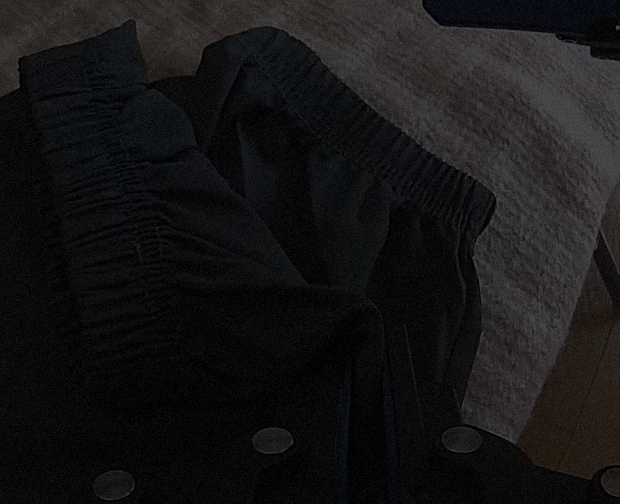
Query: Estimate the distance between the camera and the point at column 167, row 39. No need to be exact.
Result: about 19 centimetres
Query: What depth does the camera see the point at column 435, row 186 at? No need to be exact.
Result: about 17 centimetres
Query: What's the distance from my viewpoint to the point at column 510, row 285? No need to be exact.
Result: about 18 centimetres
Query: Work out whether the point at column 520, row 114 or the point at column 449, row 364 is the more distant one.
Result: the point at column 520, row 114
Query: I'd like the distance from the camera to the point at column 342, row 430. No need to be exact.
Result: about 9 centimetres
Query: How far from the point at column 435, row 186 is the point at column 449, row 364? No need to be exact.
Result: about 6 centimetres
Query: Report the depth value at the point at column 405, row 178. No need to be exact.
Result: about 17 centimetres
